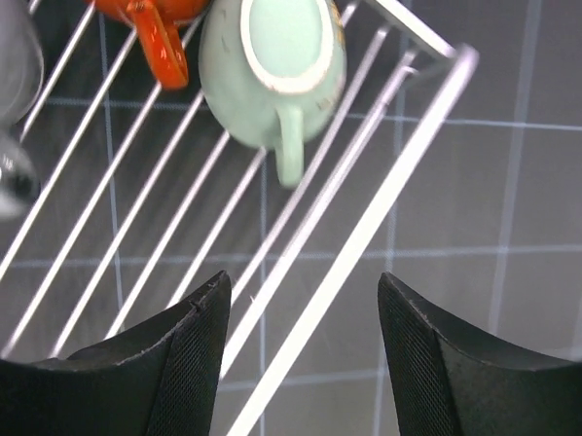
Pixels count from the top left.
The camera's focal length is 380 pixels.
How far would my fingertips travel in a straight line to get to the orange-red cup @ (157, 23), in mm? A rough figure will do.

133mm

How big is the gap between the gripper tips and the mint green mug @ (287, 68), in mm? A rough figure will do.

96mm

